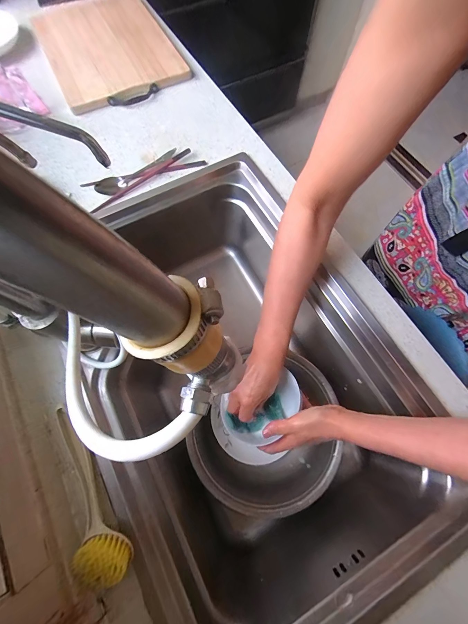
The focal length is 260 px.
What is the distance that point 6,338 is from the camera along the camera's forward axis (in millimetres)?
360

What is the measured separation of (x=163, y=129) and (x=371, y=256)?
1.766 ft

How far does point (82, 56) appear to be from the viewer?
0.65 m

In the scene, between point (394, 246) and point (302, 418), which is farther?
point (394, 246)

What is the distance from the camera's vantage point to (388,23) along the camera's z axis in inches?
7.41

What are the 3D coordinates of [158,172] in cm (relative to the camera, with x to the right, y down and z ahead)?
(-14.5, -26.8, 51.0)

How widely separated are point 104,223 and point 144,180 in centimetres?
11.7

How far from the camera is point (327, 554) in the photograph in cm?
36.5

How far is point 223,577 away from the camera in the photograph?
428 mm

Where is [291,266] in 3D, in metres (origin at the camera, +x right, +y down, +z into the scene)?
(0.080, -0.063, 0.369)

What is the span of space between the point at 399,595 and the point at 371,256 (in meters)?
0.57

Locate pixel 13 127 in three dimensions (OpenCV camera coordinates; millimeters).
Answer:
(-466, -389, 559)

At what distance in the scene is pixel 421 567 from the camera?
1.009 feet

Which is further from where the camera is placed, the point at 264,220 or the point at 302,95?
the point at 302,95

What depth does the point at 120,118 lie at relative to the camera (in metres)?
0.57

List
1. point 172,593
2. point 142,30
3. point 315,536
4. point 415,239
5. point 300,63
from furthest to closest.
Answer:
1. point 300,63
2. point 142,30
3. point 415,239
4. point 315,536
5. point 172,593

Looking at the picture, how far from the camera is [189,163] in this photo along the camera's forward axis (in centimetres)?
52.5

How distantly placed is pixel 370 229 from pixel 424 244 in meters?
0.53

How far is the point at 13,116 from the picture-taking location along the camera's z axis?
19.5 cm

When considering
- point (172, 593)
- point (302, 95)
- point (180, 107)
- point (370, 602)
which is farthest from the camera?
point (302, 95)

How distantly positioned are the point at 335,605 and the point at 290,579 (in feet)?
0.25

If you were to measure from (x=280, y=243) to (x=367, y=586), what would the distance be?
429 millimetres

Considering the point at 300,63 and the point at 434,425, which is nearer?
the point at 434,425
